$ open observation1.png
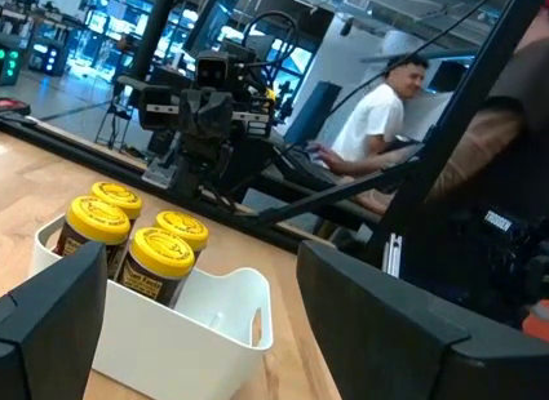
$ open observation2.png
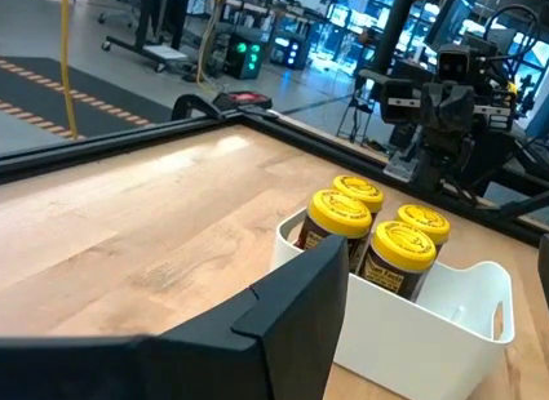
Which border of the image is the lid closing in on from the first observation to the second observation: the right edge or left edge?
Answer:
right edge
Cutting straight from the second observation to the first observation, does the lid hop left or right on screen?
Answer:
left
